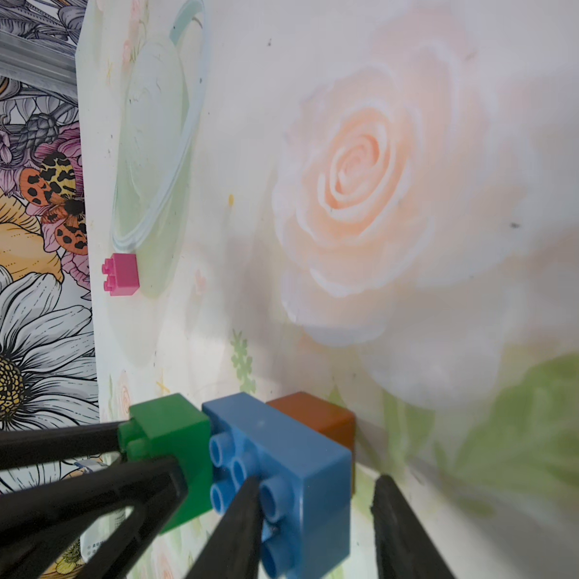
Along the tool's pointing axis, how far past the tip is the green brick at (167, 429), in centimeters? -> 1.9
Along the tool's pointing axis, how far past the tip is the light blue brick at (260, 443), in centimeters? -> 0.9
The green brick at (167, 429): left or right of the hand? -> left
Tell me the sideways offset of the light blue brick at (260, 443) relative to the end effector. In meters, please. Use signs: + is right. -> -0.018
